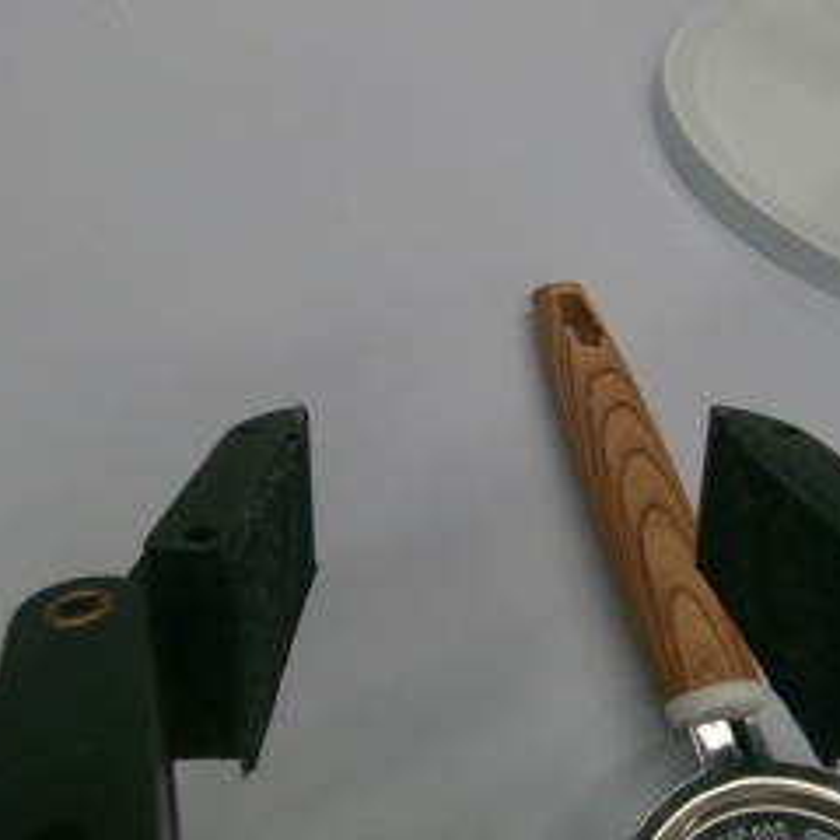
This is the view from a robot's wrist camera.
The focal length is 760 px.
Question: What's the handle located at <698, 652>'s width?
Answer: 20 millimetres

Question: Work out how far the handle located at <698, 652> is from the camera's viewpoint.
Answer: 144 millimetres

